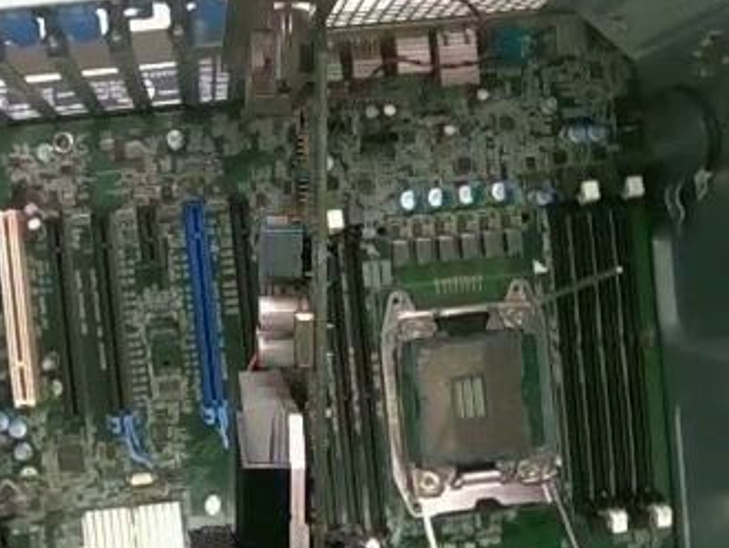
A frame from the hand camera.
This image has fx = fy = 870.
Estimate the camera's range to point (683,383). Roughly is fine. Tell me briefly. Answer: It's 41 cm away.
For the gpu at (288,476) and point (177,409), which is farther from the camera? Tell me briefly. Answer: Point (177,409).
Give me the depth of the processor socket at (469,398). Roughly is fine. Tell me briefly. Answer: Its depth is about 41 cm.
